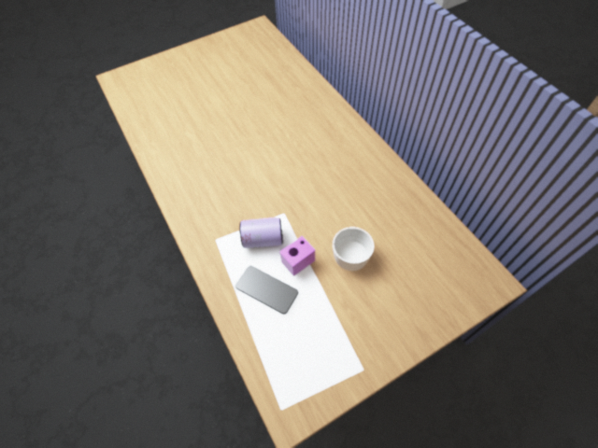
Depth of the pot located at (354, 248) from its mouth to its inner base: 6.0 cm
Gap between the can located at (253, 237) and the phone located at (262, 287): 4.6 cm
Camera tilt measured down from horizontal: 59 degrees
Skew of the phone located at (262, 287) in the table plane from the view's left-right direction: 30 degrees
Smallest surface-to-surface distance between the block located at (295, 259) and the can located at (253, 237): 2.8 cm
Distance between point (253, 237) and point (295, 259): 12.5 cm
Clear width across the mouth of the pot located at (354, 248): 9.8 cm
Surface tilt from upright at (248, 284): 90 degrees
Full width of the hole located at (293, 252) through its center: 2.6 cm
